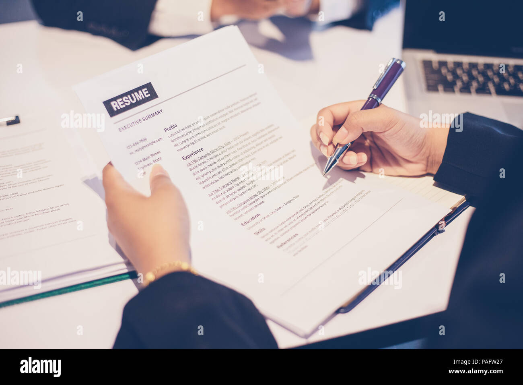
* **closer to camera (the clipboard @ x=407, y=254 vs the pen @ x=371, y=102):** The clipboard
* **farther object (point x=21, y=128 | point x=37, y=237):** Point x=21, y=128
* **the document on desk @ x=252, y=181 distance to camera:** 390 millimetres
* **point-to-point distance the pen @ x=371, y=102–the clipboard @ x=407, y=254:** 154 millimetres
